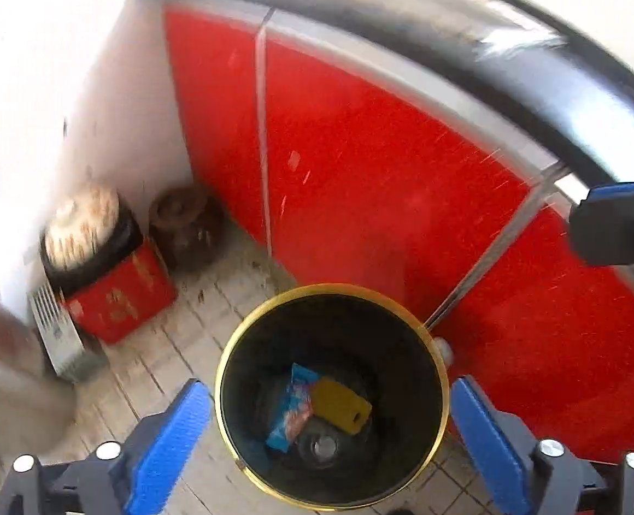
**Can you tell how far point (465, 55) is from the camera? (Unit: meters) Use a full sentence.**
The range from the camera to point (465, 55) is 0.179 meters.

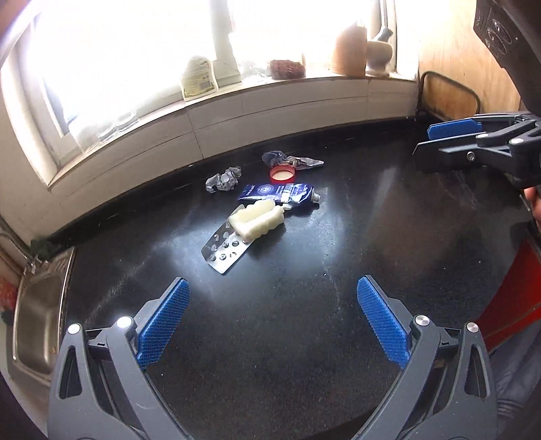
**Can you tell how far point (189, 144) is from the camera? (Unit: meters) Use a full sentence.**
The range from the camera to point (189, 144) is 0.377 meters.

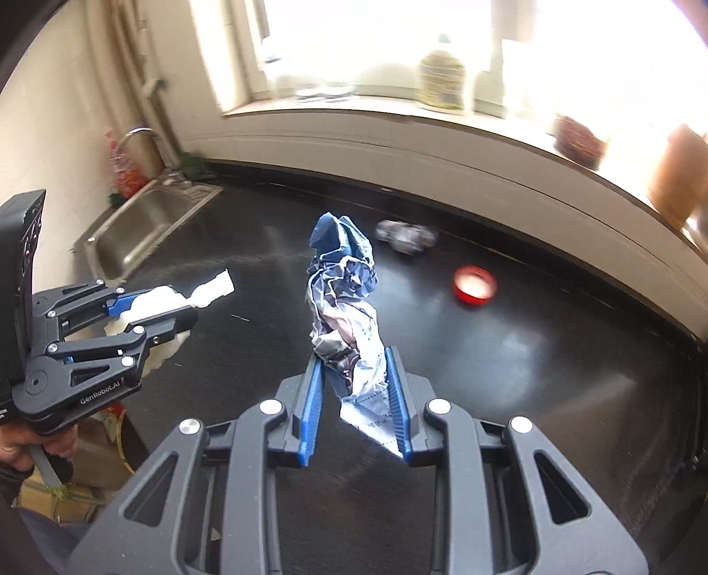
**Can you tell how far point (421, 188) is from the camera? (Unit: meters) Use a full sentence.**
The range from the camera to point (421, 188) is 0.382 meters.

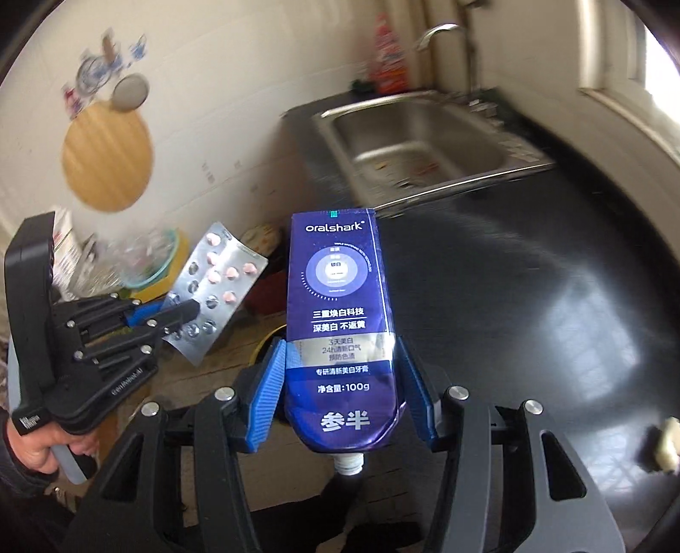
**Can you tell how far point (343, 353) is from the camera? (Unit: meters) Use a full sentence.**
The range from the camera to point (343, 353) is 0.108 meters.

